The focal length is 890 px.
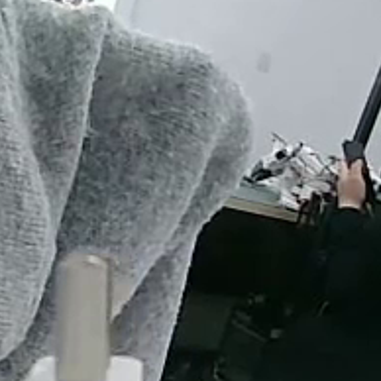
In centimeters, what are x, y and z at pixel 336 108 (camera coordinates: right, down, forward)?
(44.3, -24.7, 281.1)

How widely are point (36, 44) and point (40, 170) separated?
0.172 ft

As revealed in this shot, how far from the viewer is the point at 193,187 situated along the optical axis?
429mm

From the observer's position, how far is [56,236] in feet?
1.323

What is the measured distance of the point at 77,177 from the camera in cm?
40.4

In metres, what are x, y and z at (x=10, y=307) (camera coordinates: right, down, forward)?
(-0.073, 0.047, 0.355)

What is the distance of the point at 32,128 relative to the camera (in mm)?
371

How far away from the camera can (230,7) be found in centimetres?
264.6

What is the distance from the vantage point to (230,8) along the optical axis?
264.8 centimetres

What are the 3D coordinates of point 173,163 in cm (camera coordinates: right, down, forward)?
(-0.8, -1.2, 41.5)

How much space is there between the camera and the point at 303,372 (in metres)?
1.626

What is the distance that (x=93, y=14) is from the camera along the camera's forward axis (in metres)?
0.382

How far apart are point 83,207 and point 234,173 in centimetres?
8.8

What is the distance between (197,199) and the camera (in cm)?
45.0

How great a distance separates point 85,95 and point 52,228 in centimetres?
5.9

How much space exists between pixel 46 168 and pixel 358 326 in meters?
1.301
